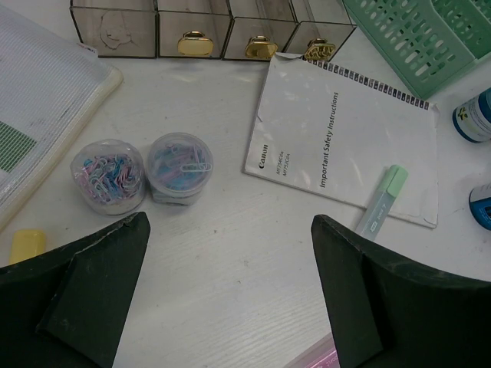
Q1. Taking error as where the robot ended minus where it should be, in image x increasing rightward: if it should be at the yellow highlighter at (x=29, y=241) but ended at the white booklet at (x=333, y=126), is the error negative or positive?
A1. positive

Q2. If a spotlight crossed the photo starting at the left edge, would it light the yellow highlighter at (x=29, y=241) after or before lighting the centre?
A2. before

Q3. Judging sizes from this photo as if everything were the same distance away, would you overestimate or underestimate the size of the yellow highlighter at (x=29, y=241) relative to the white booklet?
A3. overestimate

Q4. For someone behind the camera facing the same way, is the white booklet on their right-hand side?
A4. yes

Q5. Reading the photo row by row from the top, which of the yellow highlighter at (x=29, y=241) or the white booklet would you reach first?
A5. the white booklet

